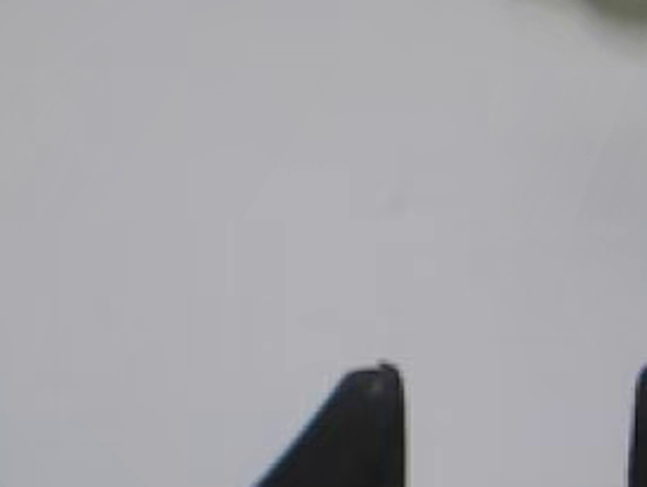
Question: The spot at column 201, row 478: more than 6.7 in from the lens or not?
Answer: Yep

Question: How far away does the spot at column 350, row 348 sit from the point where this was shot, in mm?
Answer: Around 422 mm

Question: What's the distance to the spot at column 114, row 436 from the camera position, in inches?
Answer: Around 16.2 in

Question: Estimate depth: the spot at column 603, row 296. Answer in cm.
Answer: Around 42.4 cm

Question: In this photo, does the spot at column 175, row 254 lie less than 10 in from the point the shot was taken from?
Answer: Nope

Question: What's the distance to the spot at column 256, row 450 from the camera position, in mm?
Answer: Around 402 mm

